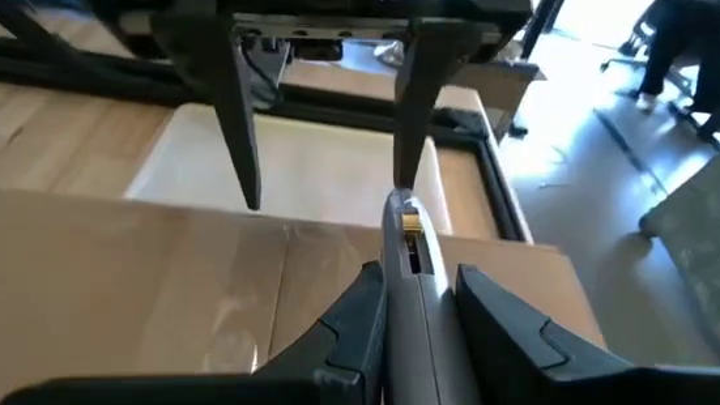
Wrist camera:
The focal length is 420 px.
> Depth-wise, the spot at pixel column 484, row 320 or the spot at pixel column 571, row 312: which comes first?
spot at pixel column 484, row 320
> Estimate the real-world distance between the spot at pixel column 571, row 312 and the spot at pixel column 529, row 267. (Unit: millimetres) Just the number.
30
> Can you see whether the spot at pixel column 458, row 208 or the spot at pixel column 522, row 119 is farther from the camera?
spot at pixel column 522, row 119
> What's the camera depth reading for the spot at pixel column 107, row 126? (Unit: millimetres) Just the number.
497
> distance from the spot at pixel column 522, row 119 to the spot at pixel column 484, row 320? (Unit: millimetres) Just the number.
2308
